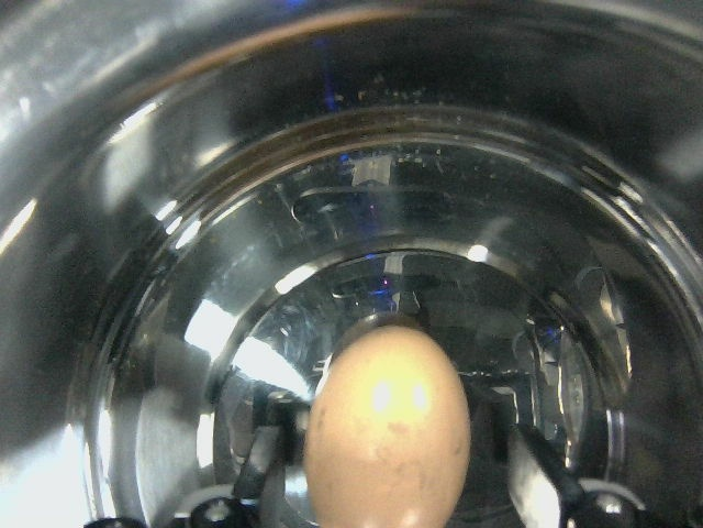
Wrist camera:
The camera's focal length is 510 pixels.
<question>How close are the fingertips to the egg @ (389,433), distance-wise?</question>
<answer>45 mm</answer>
